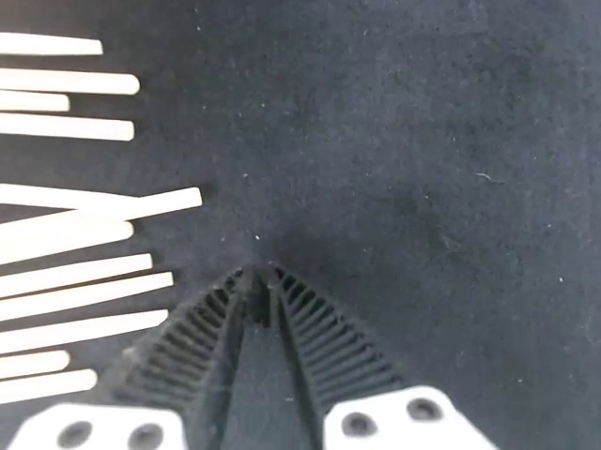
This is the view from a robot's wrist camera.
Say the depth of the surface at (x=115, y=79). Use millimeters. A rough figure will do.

132

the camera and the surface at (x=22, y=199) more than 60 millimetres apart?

Yes.

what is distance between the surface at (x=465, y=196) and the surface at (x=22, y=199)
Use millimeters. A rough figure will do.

143

